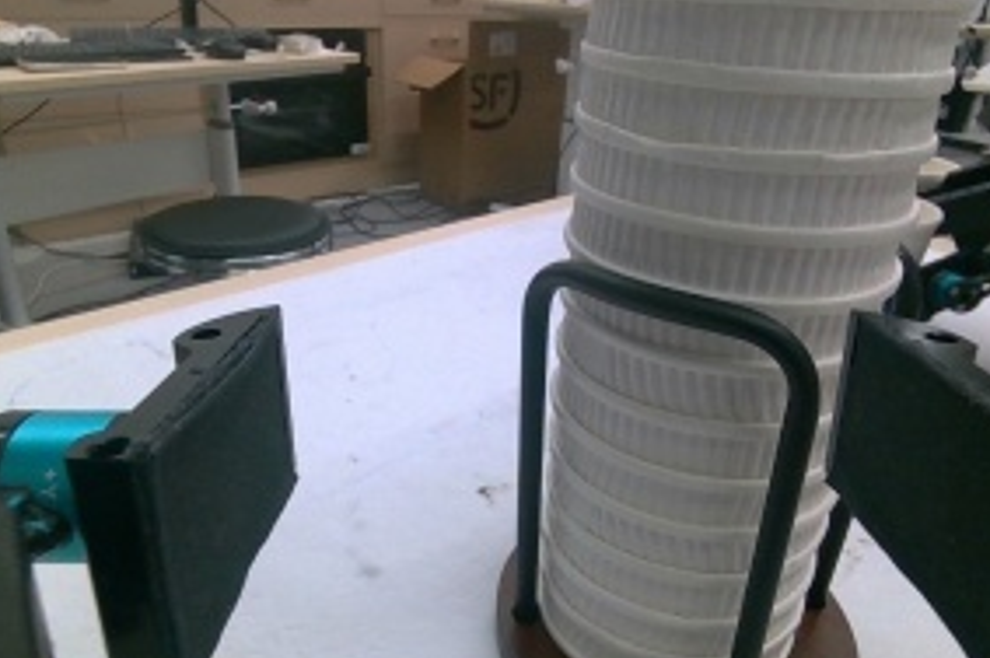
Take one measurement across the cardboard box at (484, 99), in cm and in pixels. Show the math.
Physical size ≈ 60.4 cm
Edge pixels: (484, 22), (484, 201)
Size in pixels = 201 − 22 = 179 px
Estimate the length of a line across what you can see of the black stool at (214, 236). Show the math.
Physical size ≈ 30.8 cm
Edge pixels: (134, 236), (330, 236)
Size in pixels = 330 − 134 = 196 px
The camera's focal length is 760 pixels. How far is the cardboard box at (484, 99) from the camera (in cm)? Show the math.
Depth = focal length × physical size ÷ size in pixels = 760 × 60.4 ÷ 179 = 256.4 cm
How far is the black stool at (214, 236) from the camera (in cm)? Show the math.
Depth = focal length × physical size ÷ size in pixels = 760 × 30.8 ÷ 196 = 119.4 cm
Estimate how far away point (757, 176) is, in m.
0.140
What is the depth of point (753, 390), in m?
0.157
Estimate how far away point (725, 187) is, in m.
0.142
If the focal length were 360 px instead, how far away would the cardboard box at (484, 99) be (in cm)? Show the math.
Depth = focal length × physical size ÷ size in pixels = 360 × 60.4 ÷ 179 = 121.5 cm
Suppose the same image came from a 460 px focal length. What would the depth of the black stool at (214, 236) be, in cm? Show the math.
Depth = focal length × physical size ÷ size in pixels = 460 × 30.8 ÷ 196 = 72.3 cm
